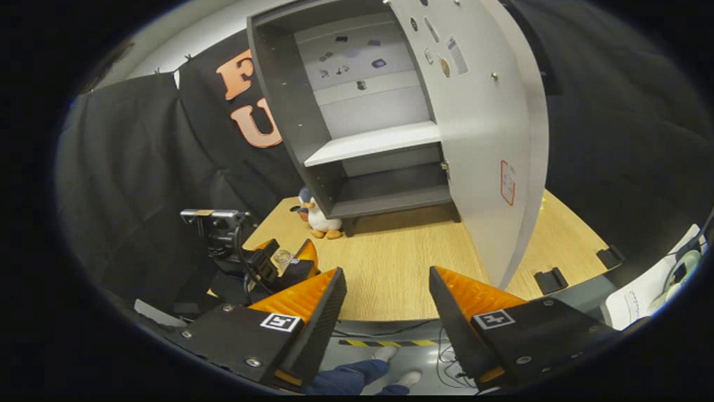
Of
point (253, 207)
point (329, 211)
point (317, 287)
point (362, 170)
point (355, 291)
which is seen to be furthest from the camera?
point (253, 207)

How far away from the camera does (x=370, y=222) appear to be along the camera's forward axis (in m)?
0.79

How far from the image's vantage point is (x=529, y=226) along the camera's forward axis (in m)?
0.18

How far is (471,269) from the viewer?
46.1 cm

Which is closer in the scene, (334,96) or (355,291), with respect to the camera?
(355,291)

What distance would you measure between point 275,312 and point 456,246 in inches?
22.64

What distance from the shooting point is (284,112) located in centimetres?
52.1

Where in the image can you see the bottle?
(282, 256)

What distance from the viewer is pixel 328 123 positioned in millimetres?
822

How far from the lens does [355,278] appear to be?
1.860ft

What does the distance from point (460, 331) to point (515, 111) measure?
0.20m

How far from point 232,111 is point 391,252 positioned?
111.6 cm

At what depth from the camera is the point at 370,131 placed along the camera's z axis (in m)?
0.81

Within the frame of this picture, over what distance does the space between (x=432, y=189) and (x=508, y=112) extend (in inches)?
21.97

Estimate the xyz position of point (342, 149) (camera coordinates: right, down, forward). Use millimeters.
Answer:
(-46, -173, 627)

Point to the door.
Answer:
(488,137)

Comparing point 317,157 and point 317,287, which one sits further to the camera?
point 317,157

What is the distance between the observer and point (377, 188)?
31.40 inches

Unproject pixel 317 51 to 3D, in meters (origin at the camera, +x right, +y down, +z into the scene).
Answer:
(-0.186, -0.664, 0.619)
